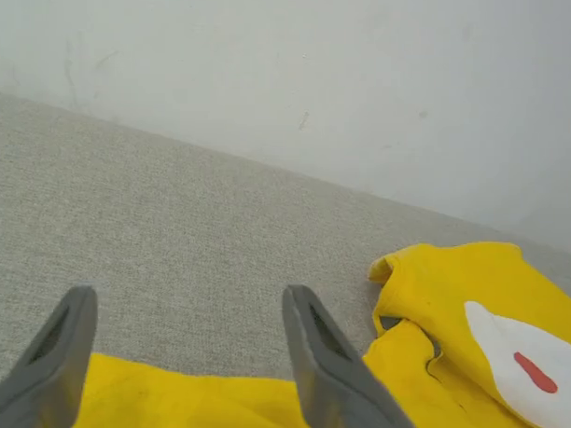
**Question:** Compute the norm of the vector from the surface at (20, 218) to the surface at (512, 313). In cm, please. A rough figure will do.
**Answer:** approx 28 centimeters

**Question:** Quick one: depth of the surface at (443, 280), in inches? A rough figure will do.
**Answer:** About 11 inches.

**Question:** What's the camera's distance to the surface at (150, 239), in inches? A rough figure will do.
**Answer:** About 10 inches.

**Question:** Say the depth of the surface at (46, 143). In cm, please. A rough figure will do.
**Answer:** 30 centimeters.

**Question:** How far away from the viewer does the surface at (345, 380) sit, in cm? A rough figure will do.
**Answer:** It's roughly 8 centimeters from the lens.

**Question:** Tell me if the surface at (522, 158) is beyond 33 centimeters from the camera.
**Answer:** Yep.

